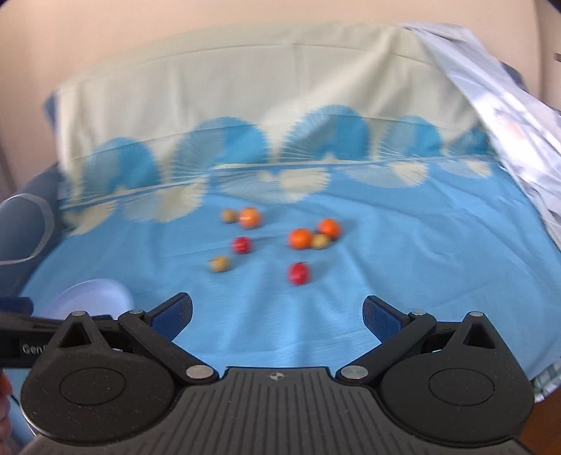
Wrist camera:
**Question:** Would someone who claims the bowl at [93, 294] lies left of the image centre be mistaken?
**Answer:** no

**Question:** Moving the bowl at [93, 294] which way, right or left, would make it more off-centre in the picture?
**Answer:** left

